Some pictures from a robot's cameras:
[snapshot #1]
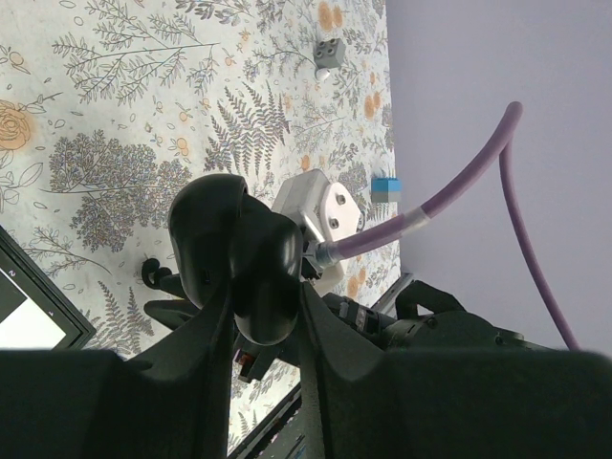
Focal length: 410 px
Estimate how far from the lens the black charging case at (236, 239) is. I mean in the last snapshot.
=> Depth: 12.1 cm.
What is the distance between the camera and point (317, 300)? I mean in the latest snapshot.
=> It's about 12.3 cm away.
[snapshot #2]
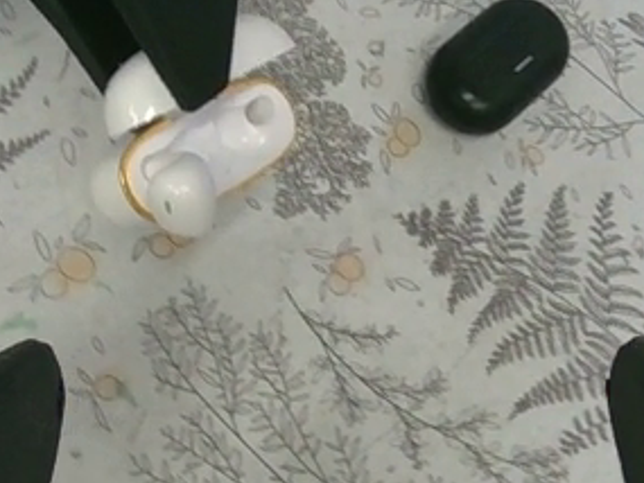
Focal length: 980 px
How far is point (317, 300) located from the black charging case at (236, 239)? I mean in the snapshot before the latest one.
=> ~3.0 cm
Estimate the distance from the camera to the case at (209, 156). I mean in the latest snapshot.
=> It's about 23.4 cm away.
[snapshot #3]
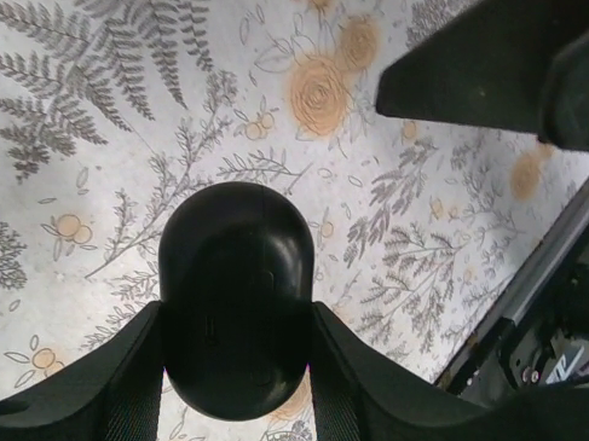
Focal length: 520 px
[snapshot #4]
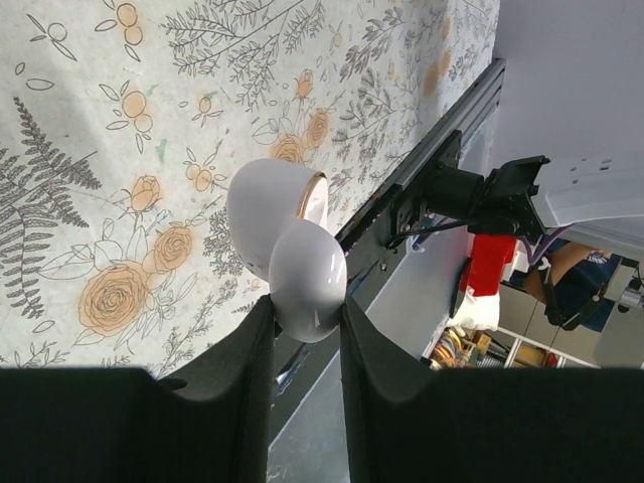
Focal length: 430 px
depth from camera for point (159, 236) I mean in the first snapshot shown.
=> The camera is 33.9 cm from point (159, 236).
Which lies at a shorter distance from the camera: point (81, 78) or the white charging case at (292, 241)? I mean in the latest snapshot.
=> The nearer one is the white charging case at (292, 241).
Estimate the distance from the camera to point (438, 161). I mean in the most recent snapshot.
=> 56.0 cm, roughly.
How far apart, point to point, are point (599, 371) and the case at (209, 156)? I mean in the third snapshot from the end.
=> Close to 19.3 cm.
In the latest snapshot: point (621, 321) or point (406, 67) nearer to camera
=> Pretty sure it's point (406, 67).
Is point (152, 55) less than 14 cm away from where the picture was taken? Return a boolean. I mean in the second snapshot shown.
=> False
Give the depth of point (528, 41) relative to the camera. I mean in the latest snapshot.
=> I'd estimate 69.2 cm.
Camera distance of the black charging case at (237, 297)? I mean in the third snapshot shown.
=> Close to 12.3 cm.
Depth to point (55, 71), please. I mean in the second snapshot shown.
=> I'd estimate 35.0 cm.
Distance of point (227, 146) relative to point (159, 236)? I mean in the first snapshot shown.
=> About 12.2 cm apart.
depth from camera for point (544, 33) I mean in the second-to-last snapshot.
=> About 15.6 cm.
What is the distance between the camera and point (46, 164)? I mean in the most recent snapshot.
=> It's roughly 17.4 cm from the lens.
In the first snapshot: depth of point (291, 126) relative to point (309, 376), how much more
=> Point (291, 126) is 40.7 cm farther back.
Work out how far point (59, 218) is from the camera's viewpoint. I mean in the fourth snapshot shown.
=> That's 18.5 cm.
